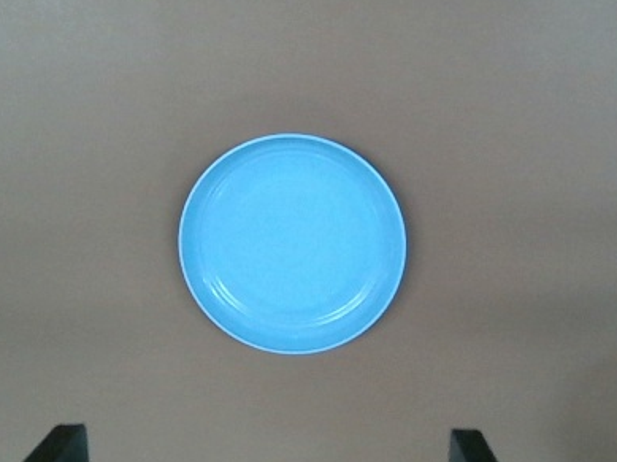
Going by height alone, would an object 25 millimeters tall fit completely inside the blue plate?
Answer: No.
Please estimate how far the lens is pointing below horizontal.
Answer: Roughly 76 degrees.
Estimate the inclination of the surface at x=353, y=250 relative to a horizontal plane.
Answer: Roughly 2 degrees.
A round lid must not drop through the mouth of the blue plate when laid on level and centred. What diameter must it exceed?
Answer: Roughly 187 millimeters.
